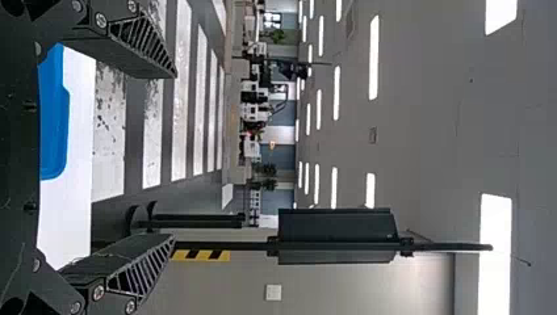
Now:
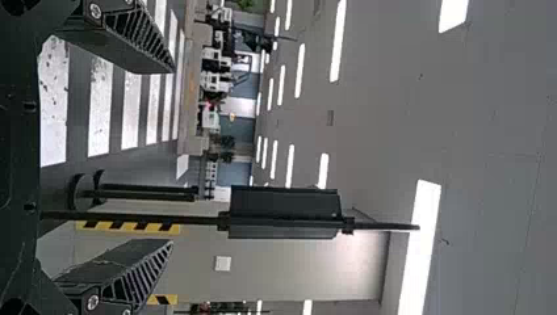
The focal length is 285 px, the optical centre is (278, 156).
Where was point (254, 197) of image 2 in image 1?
[302, 219]
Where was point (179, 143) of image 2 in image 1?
[223, 173]
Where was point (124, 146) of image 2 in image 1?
[173, 178]
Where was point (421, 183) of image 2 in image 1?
[485, 196]
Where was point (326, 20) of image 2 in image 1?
[359, 40]
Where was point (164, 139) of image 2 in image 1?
[210, 170]
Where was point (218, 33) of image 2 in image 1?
[255, 66]
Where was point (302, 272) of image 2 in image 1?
[358, 301]
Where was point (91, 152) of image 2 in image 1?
[145, 185]
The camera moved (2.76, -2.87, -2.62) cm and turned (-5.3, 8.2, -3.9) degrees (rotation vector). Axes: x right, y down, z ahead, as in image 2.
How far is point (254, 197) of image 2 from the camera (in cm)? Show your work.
Same point in image 1: (302, 219)
Lens distortion: small
Without the rotation = (302, 219) rotated by (5.3, -8.2, 3.9) degrees = (258, 192)
Disparity in y = 192 - 197 = -5 px, too small to triangulate
Depth ~ 174.3 cm
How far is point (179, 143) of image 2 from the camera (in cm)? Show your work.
Same point in image 1: (223, 173)
Lens distortion: small
Without the rotation = (223, 173) rotated by (5.3, -8.2, 3.9) degrees = (179, 141)
Disparity in y = 141 - 143 = -2 px, too small to triangulate
Depth ~ 651.8 cm
